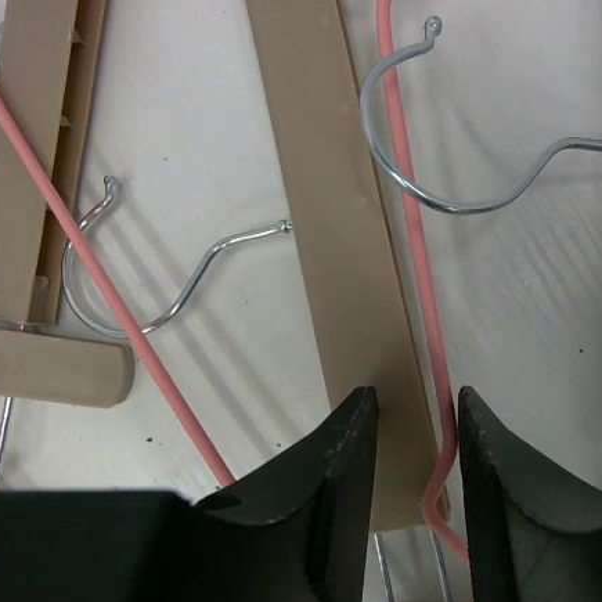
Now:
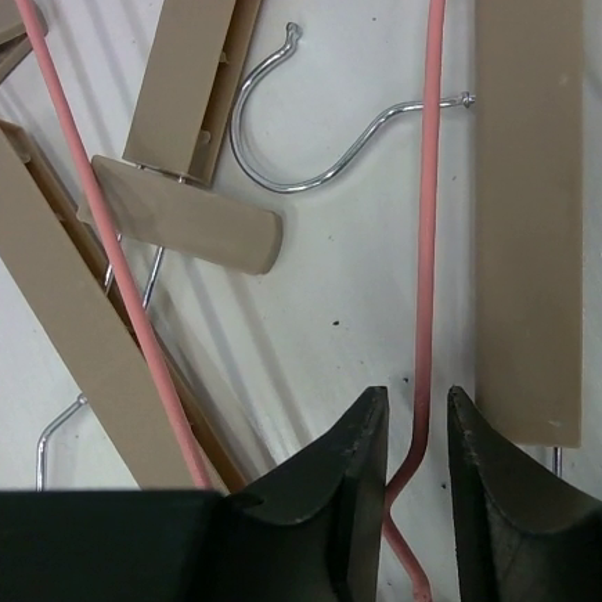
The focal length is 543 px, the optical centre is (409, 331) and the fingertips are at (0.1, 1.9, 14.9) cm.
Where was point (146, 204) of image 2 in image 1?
out of view
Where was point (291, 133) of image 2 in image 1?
[127, 278]
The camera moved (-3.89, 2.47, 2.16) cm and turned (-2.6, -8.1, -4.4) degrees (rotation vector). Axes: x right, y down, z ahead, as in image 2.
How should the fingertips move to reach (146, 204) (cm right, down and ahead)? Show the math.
In image 1: out of view, so can't triangulate
Depth ~ 16.0 cm
Right of the camera ~ -7.9 cm
Down from the camera ~ -3.8 cm
From the fingertips = (right, down, depth) - fingertips = (-7.9, -3.8, 16.0) - (0.1, 1.9, 14.9) = (-8.0, -5.7, 1.1) cm
Between the fingers? no
